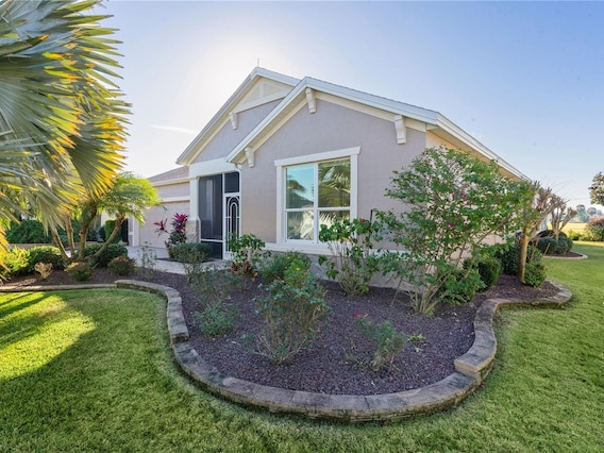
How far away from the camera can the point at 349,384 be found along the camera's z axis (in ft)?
10.6

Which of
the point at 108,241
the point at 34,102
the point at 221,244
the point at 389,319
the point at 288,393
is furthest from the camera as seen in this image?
the point at 221,244

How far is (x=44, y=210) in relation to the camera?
4478mm

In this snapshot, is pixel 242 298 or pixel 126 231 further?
pixel 126 231

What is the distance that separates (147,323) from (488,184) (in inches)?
245

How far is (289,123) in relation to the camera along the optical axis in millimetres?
8787

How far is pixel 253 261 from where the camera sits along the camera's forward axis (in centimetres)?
768

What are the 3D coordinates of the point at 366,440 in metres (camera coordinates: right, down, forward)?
(0.53, 1.78, 2.51)

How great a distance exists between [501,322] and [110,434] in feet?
19.1

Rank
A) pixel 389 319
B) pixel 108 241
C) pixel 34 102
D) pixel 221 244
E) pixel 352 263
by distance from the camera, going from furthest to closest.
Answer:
pixel 221 244 → pixel 108 241 → pixel 352 263 → pixel 389 319 → pixel 34 102

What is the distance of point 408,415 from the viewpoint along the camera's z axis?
2800mm

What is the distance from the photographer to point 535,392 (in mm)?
3329

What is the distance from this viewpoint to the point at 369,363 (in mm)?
3543

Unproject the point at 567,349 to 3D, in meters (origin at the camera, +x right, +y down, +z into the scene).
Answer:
(3.74, 1.73, 4.41)

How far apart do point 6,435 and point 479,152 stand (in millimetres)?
10026

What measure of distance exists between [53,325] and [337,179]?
6722 millimetres

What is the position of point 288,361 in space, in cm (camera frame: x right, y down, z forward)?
(-17, 162, 360)

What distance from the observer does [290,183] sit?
8.91m

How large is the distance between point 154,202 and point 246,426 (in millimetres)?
8562

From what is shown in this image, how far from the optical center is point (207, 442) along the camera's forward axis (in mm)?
2441

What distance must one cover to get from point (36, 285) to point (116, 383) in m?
6.81

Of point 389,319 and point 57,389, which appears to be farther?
point 389,319

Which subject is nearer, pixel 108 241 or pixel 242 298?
pixel 242 298
